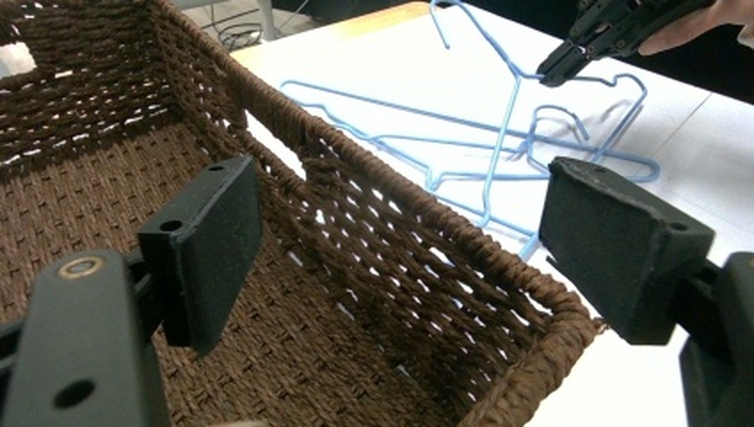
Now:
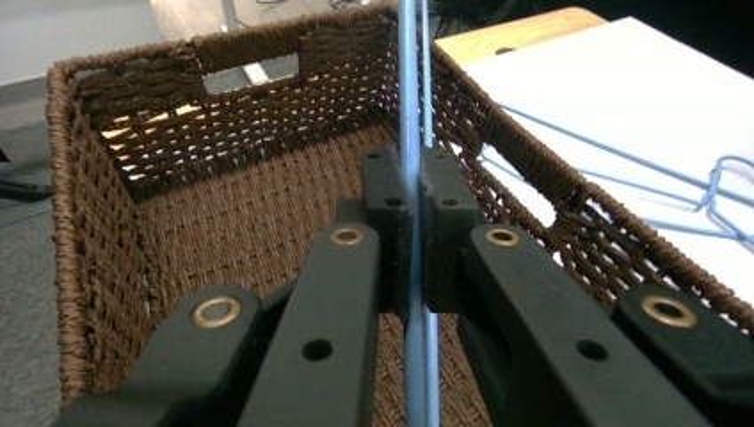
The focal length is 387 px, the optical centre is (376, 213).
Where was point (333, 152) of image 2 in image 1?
[116, 157]
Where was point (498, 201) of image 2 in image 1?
[267, 170]
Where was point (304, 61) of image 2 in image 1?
[37, 50]
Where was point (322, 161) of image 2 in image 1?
[100, 168]
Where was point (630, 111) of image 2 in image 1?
[458, 79]
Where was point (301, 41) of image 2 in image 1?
[18, 25]
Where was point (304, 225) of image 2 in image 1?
[55, 241]
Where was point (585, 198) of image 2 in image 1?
[311, 135]
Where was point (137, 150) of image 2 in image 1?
out of view
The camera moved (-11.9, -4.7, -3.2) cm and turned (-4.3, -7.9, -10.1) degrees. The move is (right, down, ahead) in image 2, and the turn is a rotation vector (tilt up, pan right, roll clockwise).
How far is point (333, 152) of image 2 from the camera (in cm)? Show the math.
Match in image 1: (116, 157)
Lens distortion: small
With the camera's turn undone = (116, 157) rotated by (4.3, 7.9, 10.1) degrees = (198, 95)
Parallax in x = 198 - 333 = -135 px
Pixels from centre = 198 - 376 = -178 px
Depth = (focal length · move right - pixels from centre · move ahead) / parallax = (387 · (-11.9) - (-178) · (-3.2)) / (-135) = (-4605.3 - 569.6) / (-135) = -5174.9 / (-135) = 38.3 cm
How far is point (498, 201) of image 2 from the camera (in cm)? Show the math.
Match in image 1: (267, 170)
Lens distortion: small
With the camera's turn undone = (267, 170) rotated by (4.3, 7.9, 10.1) degrees = (333, 128)
Parallax in x = 333 - 498 = -165 px
Pixels from centre = 333 - 376 = -43 px
Depth = (focal length · move right - pixels from centre · move ahead) / parallax = (387 · (-11.9) - (-43) · (-3.2)) / (-165) = (-4605.3 - 137.6) / (-165) = -4742.9 / (-165) = 28.7 cm
